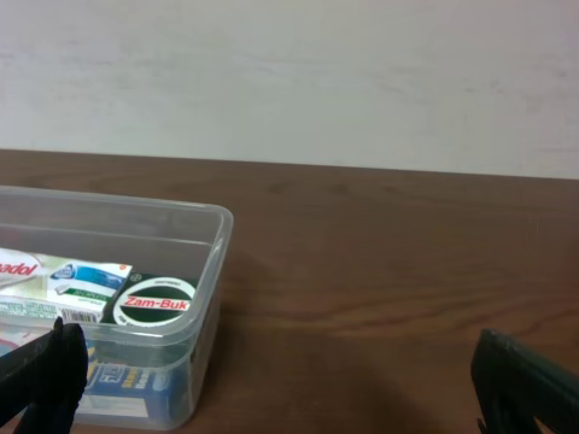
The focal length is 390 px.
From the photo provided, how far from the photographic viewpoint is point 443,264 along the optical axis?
1.372ft

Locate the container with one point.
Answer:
[212, 242]

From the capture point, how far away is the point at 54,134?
0.591 metres

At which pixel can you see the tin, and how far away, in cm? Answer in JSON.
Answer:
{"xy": [158, 305], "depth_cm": 26.7}

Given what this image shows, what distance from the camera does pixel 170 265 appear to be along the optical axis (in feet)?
1.059

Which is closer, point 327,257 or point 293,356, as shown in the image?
point 293,356

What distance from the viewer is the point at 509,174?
0.631 meters

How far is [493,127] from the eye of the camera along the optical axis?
59.1 cm

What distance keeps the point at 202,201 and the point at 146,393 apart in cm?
29.6

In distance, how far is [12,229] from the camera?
1.039ft

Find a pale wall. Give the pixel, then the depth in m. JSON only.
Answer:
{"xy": [282, 72], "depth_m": 0.549}

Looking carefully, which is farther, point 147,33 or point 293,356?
point 147,33

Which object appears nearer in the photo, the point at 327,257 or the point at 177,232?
the point at 177,232

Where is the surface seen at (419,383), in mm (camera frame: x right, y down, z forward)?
(95, 123, 289)

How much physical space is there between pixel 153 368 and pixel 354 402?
0.140 metres

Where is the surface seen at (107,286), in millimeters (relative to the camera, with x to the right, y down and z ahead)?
(-131, 50, 279)

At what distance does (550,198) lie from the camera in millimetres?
575

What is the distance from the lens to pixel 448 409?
27.4cm

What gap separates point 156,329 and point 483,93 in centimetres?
55.4

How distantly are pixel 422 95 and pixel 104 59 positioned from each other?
455mm
